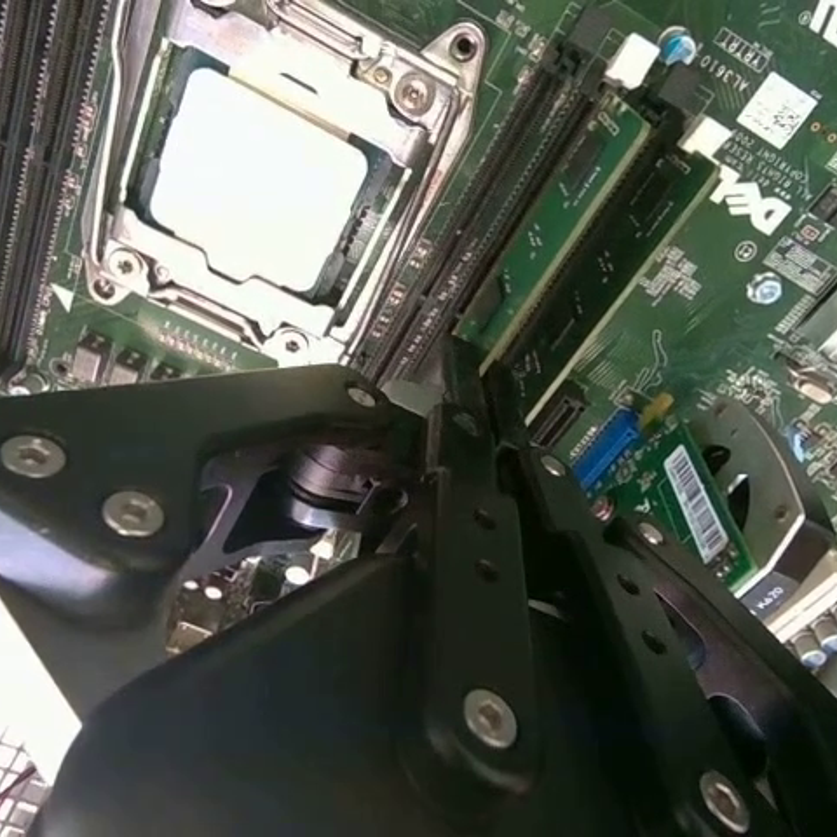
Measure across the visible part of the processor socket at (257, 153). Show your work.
Real size: about 6.9 cm
Endpoints: (135, 113), (428, 210)
Apparent size = sqrt((428 - 135)^2 + (210 - 113)^2) = 309 px
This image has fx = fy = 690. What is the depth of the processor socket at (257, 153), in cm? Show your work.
Depth = focal length * real size / apparent size = 690 * 6.9 / 309 = 15.4 cm
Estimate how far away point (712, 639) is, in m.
0.10
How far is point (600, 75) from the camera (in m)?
0.14
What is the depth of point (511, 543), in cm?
9.4
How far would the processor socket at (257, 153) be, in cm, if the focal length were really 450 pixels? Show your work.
Depth = focal length * real size / apparent size = 450 * 6.9 / 309 = 10.0 cm
